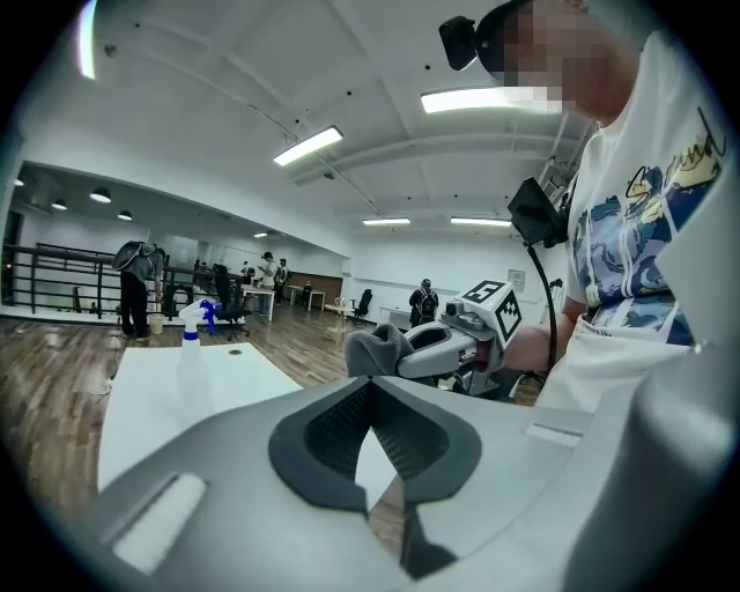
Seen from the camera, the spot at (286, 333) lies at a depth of 3.15 meters.
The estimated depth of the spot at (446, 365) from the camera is 0.16 meters.
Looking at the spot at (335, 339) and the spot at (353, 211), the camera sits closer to the spot at (335, 339).
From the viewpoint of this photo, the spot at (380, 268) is 5.17 meters away.
